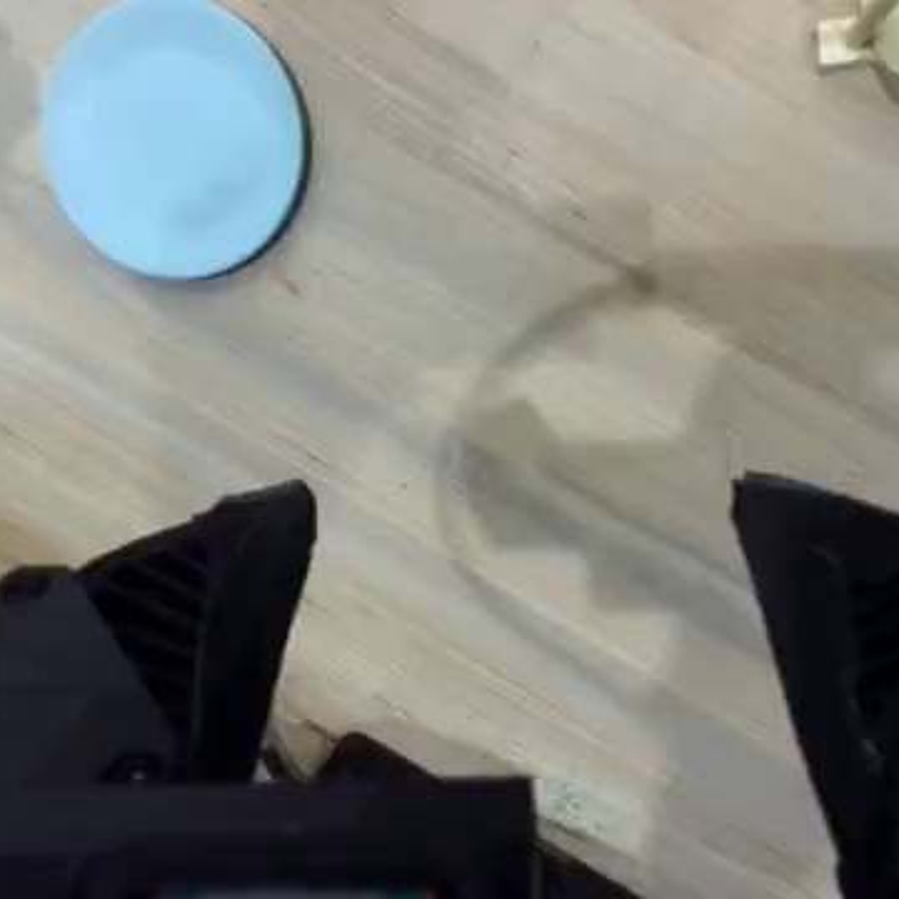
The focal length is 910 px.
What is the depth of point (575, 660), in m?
0.416
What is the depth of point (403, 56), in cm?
37.4
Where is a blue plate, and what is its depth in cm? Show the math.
Pixel: (173, 136)
Opposite edges: (38, 139), (308, 139)
Apparent size = 308 − 38 = 270 px
Actual size ≈ 12.0 cm
Distance from the camera = focal length × actual size ÷ apparent size = 910 × 12.0 ÷ 270 = 40.4 cm
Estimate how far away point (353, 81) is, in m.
0.378
